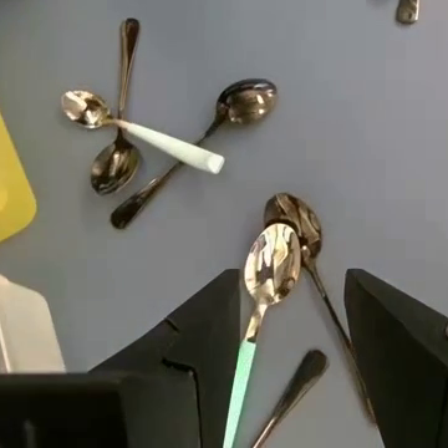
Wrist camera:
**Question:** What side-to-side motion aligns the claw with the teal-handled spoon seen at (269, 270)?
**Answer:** left by 0.9 centimetres

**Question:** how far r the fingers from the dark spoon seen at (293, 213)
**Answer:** about 18.7 centimetres

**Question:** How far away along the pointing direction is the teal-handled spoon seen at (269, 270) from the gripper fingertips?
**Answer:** about 16.4 centimetres

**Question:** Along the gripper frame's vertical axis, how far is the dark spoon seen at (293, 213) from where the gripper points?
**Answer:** down by 4.0 centimetres

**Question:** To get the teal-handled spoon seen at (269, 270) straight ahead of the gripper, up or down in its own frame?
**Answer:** down

